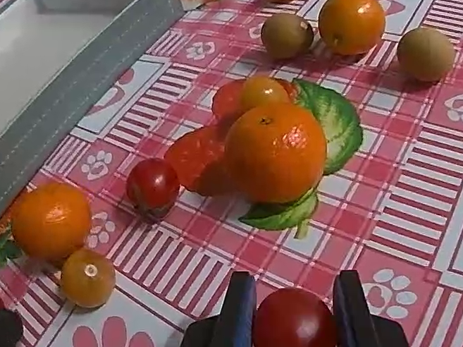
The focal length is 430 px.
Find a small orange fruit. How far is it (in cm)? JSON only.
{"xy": [351, 20], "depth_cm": 20.0}
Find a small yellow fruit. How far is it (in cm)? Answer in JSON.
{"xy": [426, 56], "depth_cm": 18.5}
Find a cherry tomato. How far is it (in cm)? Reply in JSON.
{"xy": [292, 329], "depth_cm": 11.1}
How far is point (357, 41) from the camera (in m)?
0.205
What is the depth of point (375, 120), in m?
0.190
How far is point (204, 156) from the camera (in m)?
0.197
